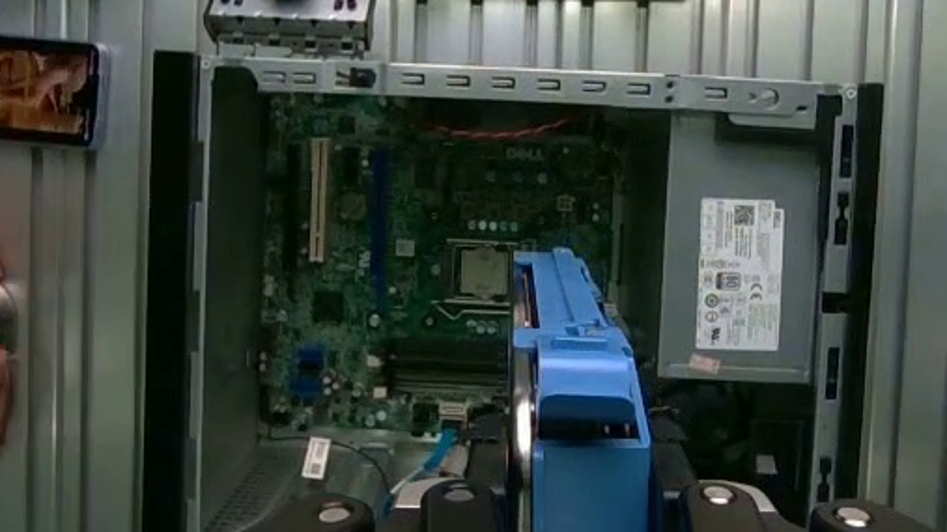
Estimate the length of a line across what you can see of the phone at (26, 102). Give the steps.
Real size ~ 7.4 cm
Edges: (23, 140), (33, 38)
Size in the image = sqrt((33 - 23)**2 + (140 - 38)**2) = 102 px
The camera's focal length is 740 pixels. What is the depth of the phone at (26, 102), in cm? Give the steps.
Distance from the camera = focal length * real size / size in the image = 740 * 7.4 / 102 = 53.7 cm
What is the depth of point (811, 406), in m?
0.38
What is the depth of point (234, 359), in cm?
44.9
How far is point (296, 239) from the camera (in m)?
0.52
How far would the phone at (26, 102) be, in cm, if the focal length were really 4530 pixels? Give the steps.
Distance from the camera = focal length * real size / size in the image = 4530 * 7.4 / 102 = 328.6 cm
